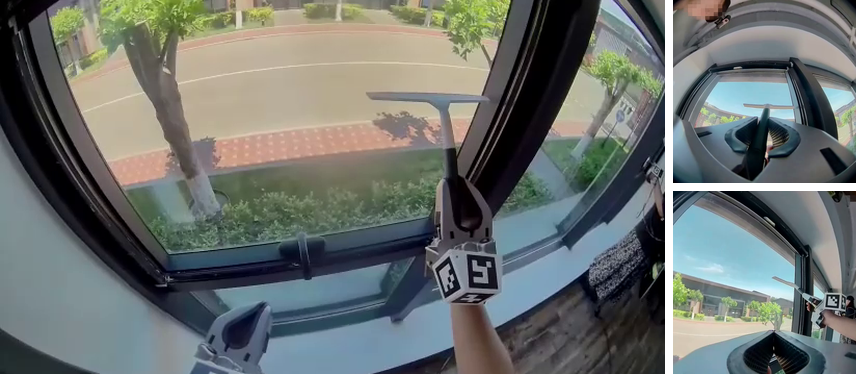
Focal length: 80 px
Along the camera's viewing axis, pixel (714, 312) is 27.9 cm out.
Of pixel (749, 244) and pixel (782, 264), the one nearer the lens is pixel (749, 244).
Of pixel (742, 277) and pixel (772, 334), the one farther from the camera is pixel (742, 277).
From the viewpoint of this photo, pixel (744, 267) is 38.5 cm away.
